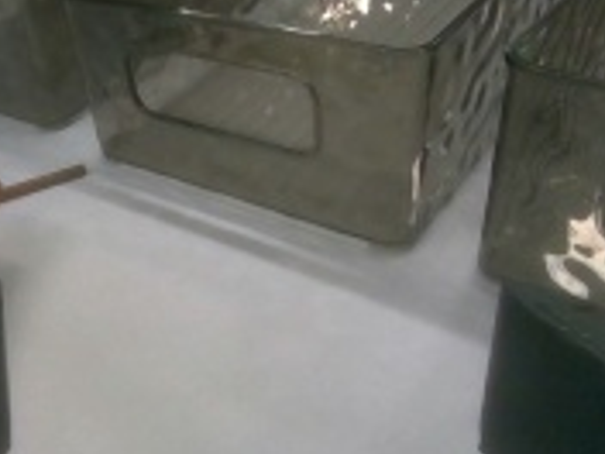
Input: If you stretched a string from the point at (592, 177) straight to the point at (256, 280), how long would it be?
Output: Around 11.0 cm
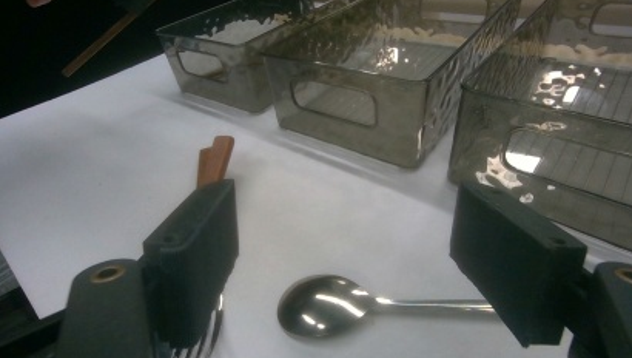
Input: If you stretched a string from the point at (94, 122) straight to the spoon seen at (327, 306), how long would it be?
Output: Around 36.9 cm
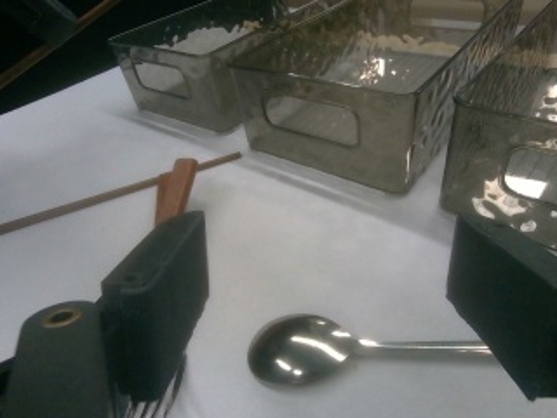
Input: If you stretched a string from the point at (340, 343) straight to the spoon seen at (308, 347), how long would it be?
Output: Around 1.6 cm
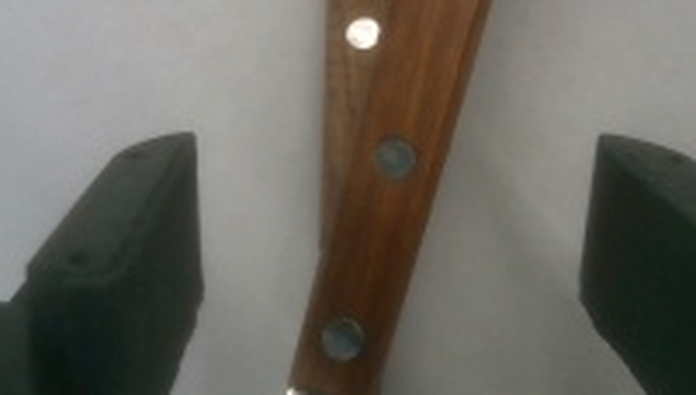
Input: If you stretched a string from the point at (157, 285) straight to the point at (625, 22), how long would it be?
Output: Around 9.8 cm
